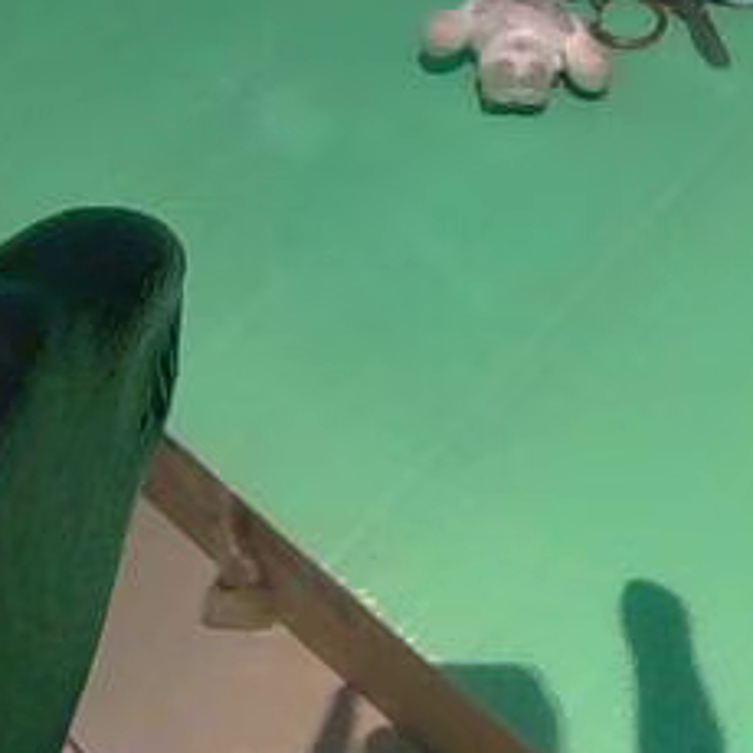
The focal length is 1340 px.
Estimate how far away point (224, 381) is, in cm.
31.2
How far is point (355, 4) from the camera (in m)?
0.385
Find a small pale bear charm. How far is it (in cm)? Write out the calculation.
Pixel: (528, 37)
Edge pixels: (427, 49), (604, 49)
Apparent size = 604 - 427 = 177 px
True size ≈ 4.8 cm
Distance = focal length * true size / apparent size = 1340 * 4.8 / 177 = 36.3 cm
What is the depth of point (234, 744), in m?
0.792
